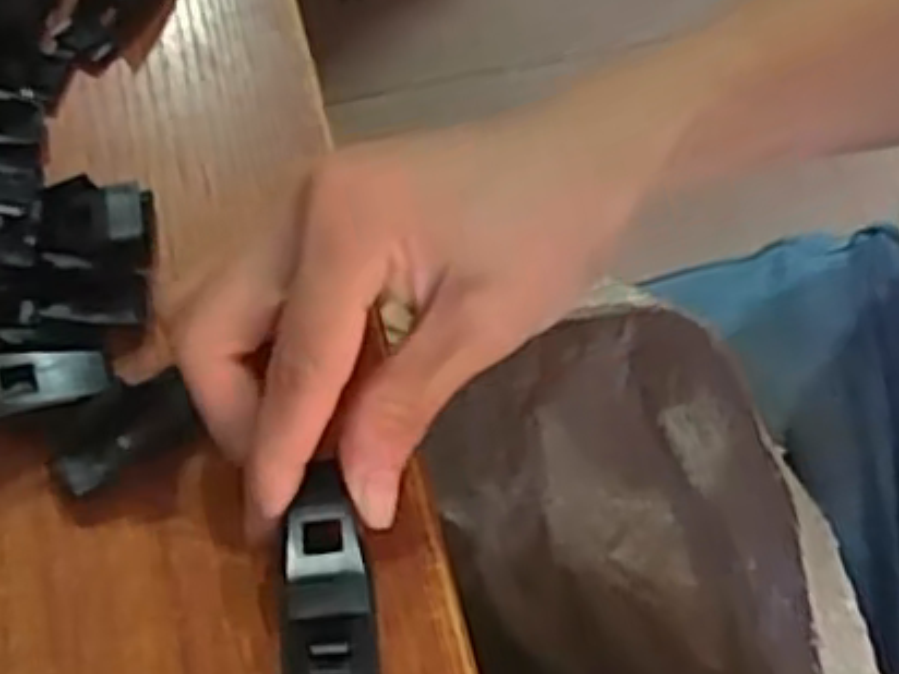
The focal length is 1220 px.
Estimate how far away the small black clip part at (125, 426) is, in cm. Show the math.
Endpoints: (51, 473), (190, 395)
True size ≈ 3.9 cm
Size in pixels = √((190 - 51)² + (473 - 395)²) = 159 px
Distance = focal length × true size / size in pixels = 1220 × 3.9 / 159 = 29.9 cm
